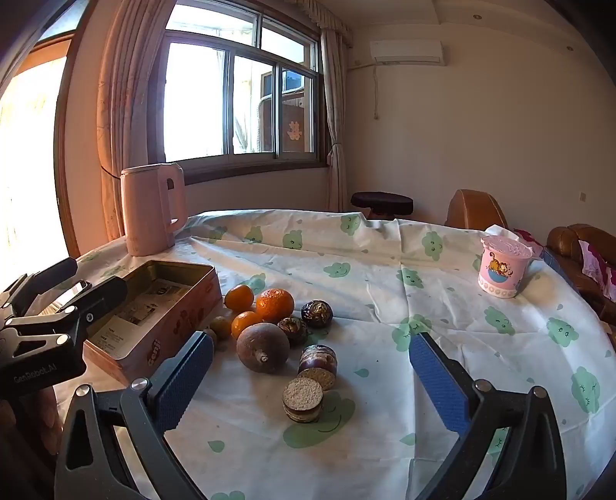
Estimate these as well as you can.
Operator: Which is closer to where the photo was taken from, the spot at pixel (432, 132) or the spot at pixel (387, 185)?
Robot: the spot at pixel (432, 132)
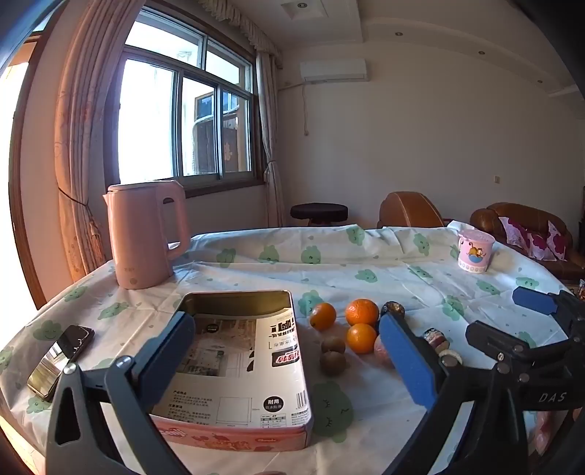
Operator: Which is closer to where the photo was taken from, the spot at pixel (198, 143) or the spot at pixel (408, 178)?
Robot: the spot at pixel (198, 143)
